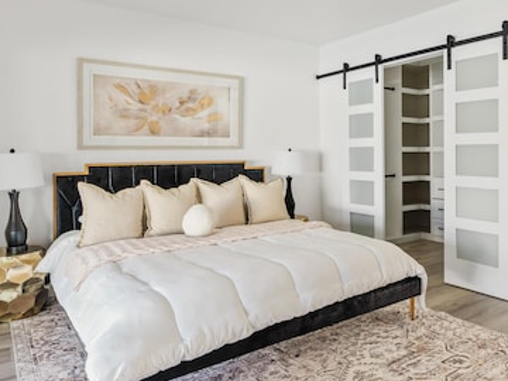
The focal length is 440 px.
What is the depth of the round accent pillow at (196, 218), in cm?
340.5
